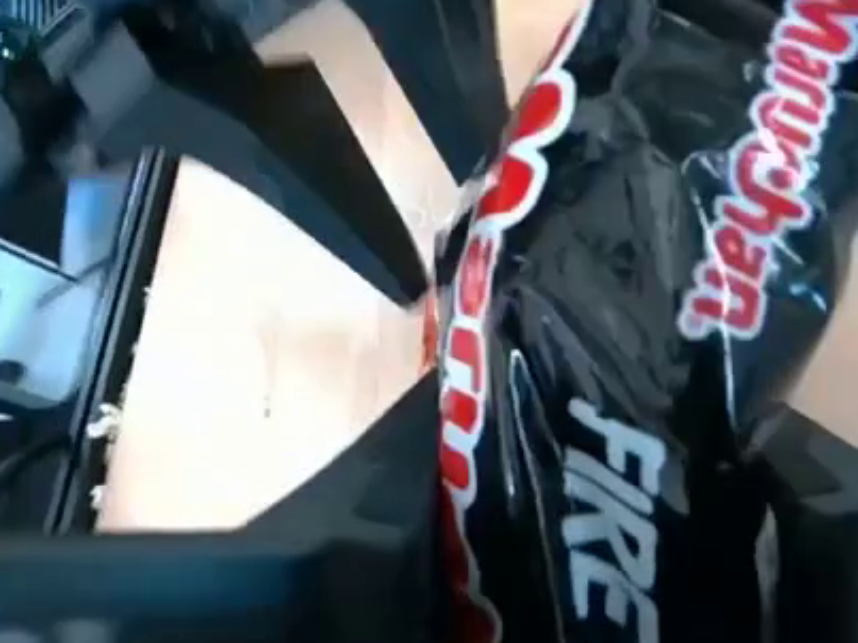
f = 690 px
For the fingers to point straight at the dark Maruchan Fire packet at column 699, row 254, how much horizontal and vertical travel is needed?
right 0.009 m / up 0.035 m
